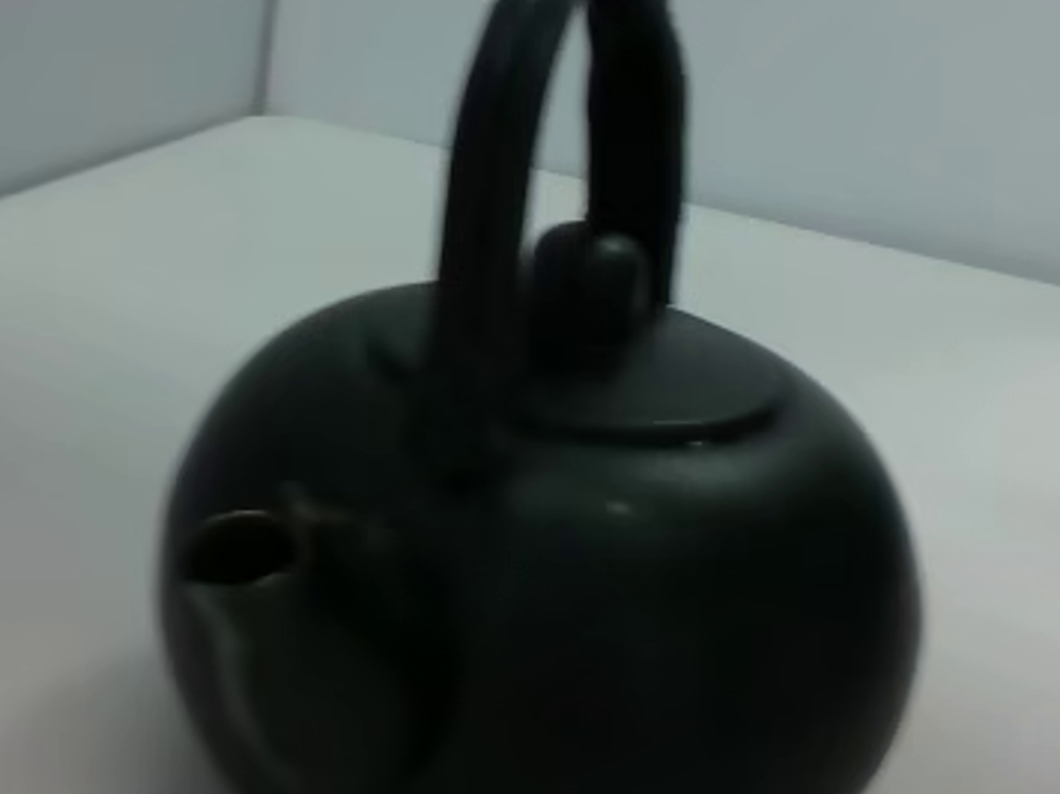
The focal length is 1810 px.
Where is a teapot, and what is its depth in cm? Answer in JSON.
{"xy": [580, 619], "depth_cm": 26.7}
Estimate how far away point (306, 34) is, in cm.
83.0
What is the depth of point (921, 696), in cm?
39.4
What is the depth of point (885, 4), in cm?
72.5
